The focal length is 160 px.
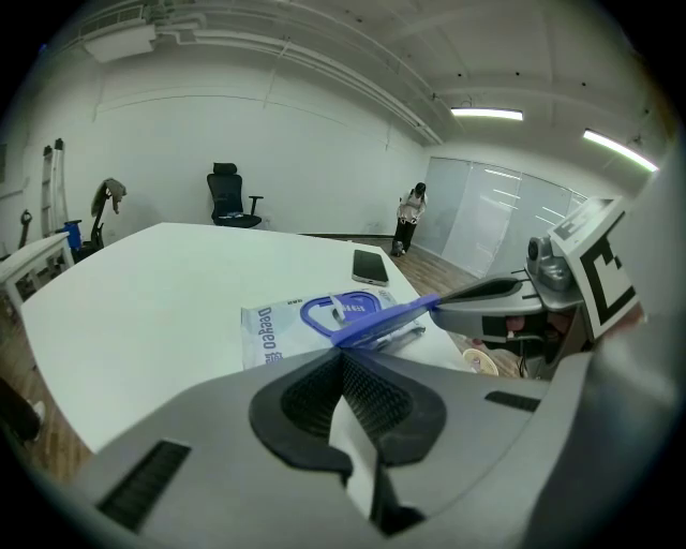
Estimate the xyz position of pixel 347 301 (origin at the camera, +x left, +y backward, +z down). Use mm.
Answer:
(-8, -198, 38)

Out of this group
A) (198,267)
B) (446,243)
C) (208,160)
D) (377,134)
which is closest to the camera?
(198,267)

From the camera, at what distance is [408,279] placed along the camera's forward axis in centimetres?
220.4

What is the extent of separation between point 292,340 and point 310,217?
9.314 feet

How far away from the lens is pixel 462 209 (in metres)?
2.98

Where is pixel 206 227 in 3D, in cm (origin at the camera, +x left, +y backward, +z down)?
(47.1, -45.7, -15.1)

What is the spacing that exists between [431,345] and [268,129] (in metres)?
2.80

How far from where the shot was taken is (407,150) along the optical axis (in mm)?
3111

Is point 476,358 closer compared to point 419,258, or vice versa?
point 476,358

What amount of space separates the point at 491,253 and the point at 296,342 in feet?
13.12

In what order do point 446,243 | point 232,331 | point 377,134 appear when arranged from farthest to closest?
point 446,243
point 377,134
point 232,331

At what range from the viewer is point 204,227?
45.7cm

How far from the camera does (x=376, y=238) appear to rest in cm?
388.3

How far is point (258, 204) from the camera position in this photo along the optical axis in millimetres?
2178

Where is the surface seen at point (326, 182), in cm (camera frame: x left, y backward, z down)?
(26.1, -258.6, -153.3)

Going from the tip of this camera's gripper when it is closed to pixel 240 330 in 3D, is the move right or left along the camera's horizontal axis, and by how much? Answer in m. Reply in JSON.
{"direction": "left", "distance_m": 0.124}

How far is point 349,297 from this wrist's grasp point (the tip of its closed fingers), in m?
0.10

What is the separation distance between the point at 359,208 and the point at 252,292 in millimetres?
3332

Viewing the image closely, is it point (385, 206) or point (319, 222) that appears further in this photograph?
point (385, 206)

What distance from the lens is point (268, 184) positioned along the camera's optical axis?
2.12 meters

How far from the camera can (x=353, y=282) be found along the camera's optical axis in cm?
30.9

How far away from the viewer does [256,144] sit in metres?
1.73

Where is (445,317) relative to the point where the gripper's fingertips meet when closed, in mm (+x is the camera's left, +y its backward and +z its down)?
(-86, -19, -11)

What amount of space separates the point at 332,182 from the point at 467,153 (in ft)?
10.40

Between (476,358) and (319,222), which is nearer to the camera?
(476,358)

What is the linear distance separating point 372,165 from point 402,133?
3.880ft

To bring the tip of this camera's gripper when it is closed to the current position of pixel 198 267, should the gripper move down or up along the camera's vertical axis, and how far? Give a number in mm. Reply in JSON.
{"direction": "up", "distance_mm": 60}
